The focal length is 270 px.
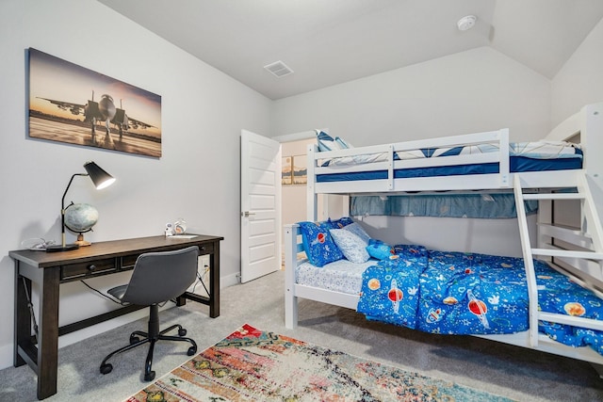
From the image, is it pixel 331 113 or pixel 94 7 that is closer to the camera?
pixel 94 7

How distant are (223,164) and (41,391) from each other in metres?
2.43

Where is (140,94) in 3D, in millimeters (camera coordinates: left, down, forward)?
(1453, -963, 2432)

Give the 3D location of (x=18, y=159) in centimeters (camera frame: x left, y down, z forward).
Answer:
(185, -27, 176)

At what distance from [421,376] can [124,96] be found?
120 inches

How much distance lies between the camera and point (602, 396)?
1.41 metres

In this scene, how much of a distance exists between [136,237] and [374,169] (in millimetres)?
2141

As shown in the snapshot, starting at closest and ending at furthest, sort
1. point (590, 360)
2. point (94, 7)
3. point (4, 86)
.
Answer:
point (590, 360)
point (4, 86)
point (94, 7)

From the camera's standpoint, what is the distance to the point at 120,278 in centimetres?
228

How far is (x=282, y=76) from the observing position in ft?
11.4

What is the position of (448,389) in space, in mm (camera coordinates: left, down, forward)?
(-805, 1035, 1478)

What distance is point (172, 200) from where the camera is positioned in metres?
2.71

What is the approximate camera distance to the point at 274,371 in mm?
1632

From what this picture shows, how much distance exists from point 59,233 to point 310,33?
2.69 meters

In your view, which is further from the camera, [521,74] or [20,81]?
[521,74]

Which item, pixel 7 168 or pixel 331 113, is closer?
pixel 7 168

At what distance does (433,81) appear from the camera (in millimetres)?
3078

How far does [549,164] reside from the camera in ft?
5.46

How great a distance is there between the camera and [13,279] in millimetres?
1741

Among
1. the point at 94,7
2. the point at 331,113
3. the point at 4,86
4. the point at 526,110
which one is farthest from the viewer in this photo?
the point at 331,113

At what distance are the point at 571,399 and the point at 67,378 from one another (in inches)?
109

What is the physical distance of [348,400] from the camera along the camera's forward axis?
1393 millimetres

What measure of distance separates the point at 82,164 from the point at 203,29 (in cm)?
160
